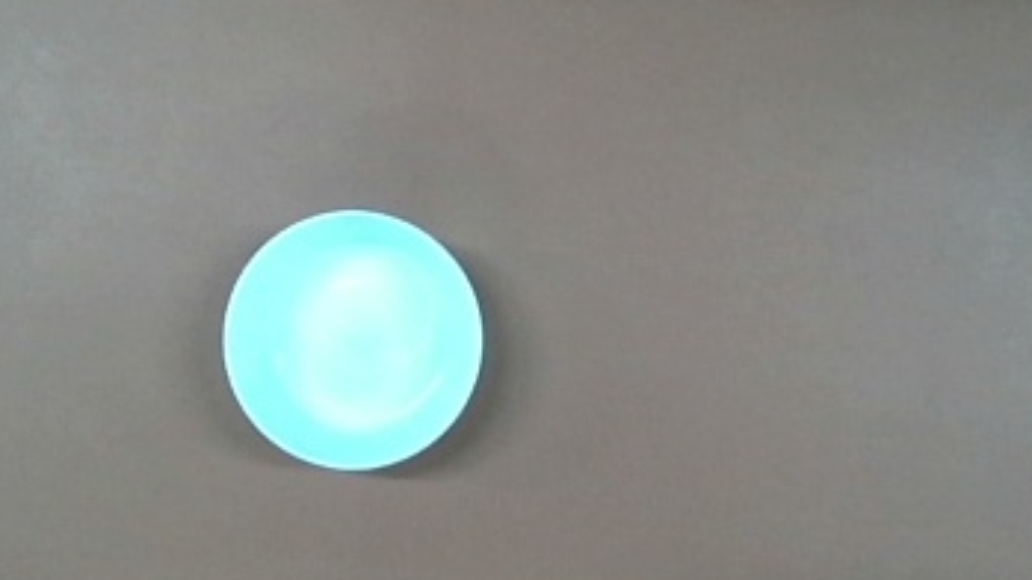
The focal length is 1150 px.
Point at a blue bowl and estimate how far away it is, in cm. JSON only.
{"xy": [356, 335], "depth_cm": 56.8}
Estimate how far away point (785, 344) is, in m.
0.569
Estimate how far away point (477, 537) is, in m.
0.570
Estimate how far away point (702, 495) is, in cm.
56.8
